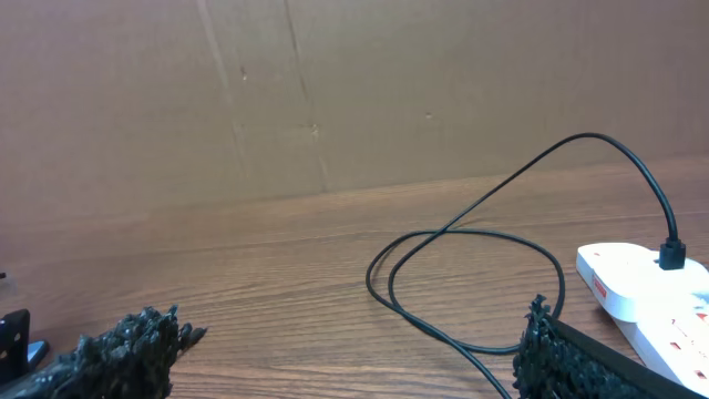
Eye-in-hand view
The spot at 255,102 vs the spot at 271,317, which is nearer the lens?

Closer: the spot at 271,317

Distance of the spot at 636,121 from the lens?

That's 54.2 cm.

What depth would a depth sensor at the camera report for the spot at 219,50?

59.1 cm.

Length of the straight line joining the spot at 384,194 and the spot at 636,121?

Looks like 39.9 cm.

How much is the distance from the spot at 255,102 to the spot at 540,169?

Around 49.1 cm, point to point.

